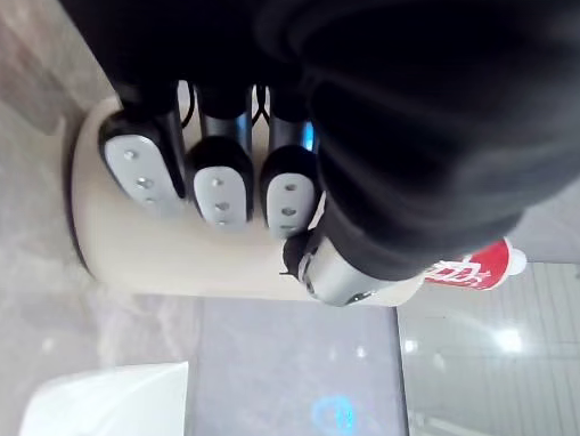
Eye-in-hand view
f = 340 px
distant one of the spot at pixel (313, 223), the smooth beige cup located at (158, 261):
the smooth beige cup located at (158, 261)
distant one of the spot at pixel (144, 182), the spot at pixel (71, 62):
the spot at pixel (71, 62)
distant one of the spot at pixel (60, 390), the spot at pixel (278, 11):
the spot at pixel (60, 390)
